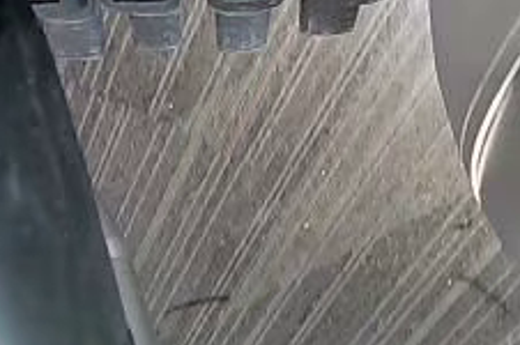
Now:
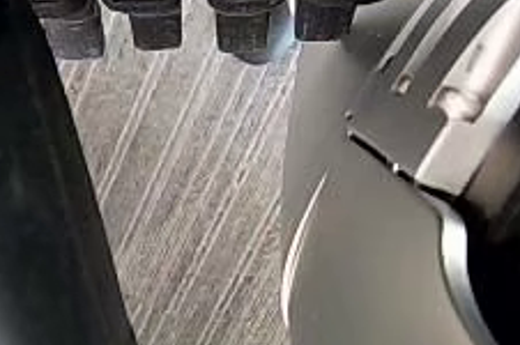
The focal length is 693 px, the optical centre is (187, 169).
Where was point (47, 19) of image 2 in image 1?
on the gripper
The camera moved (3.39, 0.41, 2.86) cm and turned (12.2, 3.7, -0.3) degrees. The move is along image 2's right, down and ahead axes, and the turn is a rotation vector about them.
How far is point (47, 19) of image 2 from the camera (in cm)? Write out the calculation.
Same point in image 1: it moves with the camera, so can't triangulate
Depth ≈ 11.3 cm
